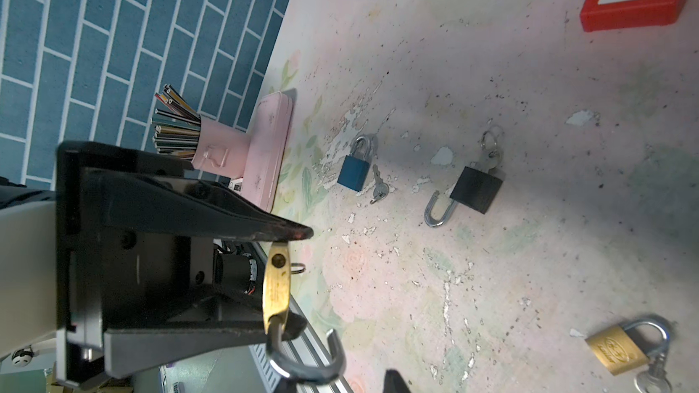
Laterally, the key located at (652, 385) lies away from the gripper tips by 0.178 m right.
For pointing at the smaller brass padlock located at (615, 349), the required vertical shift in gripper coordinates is down.
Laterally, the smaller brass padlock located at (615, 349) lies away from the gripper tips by 0.164 m right.
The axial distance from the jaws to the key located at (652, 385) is 0.039 m.
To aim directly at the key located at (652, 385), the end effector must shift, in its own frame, down.
